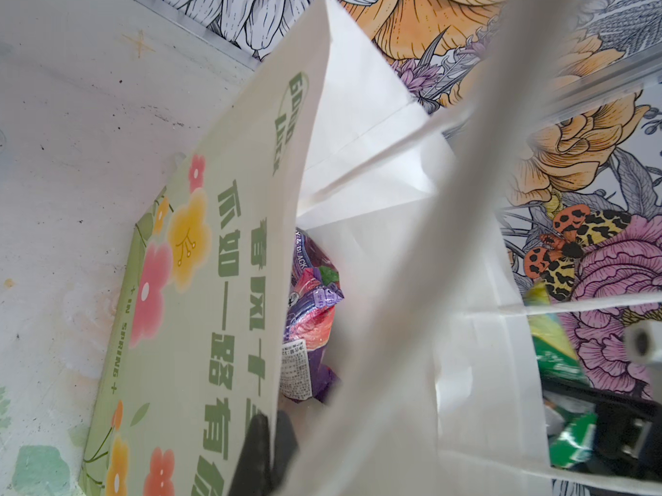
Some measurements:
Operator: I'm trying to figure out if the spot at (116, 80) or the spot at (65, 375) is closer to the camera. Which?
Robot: spot at (65, 375)
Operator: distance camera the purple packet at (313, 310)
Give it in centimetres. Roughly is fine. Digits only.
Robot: 22
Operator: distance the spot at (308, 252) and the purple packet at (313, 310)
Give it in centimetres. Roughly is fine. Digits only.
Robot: 6
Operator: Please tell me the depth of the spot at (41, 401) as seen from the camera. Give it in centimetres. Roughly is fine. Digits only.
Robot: 21
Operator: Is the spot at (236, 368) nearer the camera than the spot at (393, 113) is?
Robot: yes
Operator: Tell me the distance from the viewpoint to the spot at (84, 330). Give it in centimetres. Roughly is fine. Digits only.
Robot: 24
